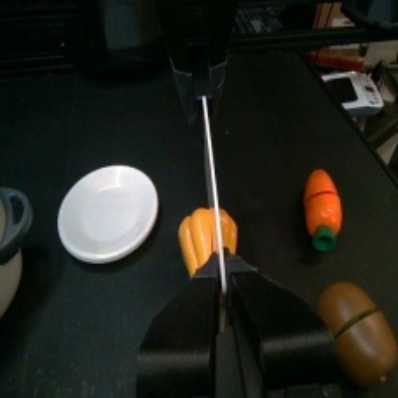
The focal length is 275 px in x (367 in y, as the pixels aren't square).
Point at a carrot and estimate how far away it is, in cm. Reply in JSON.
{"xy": [323, 204], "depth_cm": 28.8}
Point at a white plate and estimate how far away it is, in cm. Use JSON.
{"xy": [110, 210], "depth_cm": 31.1}
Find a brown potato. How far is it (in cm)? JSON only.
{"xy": [358, 327], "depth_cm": 21.0}
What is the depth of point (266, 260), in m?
0.292
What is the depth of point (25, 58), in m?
0.471
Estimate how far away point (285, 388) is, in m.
0.071
